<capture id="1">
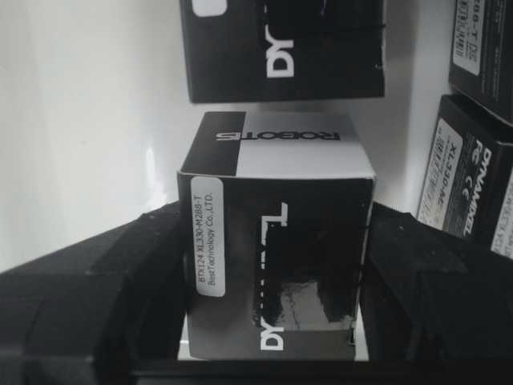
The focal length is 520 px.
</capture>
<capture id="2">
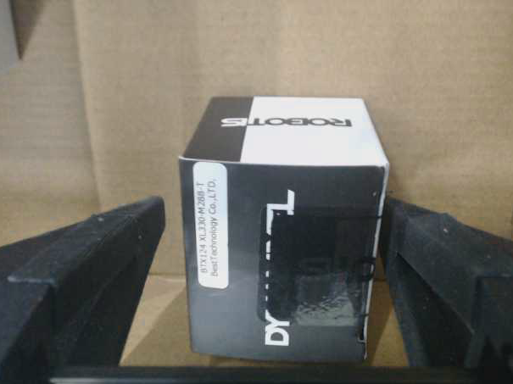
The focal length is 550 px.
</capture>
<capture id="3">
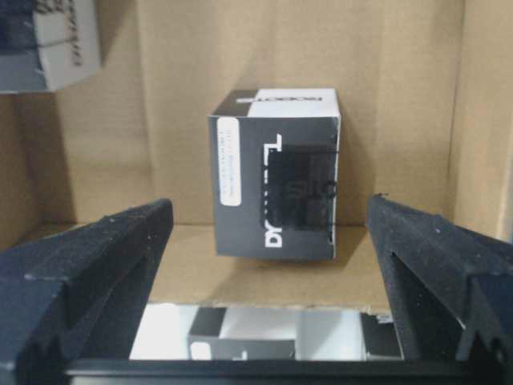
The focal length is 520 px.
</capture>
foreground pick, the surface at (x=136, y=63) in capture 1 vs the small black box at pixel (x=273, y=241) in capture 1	small black box at pixel (x=273, y=241) in capture 1
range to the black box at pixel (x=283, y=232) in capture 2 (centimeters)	13.1
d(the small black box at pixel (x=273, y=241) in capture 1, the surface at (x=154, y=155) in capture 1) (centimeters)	8.3
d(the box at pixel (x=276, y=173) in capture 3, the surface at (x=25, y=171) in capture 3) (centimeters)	14.2
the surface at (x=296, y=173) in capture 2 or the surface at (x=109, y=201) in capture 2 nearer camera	surface at (x=296, y=173) in capture 2
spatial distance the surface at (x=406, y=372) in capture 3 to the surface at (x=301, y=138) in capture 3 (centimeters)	12.1
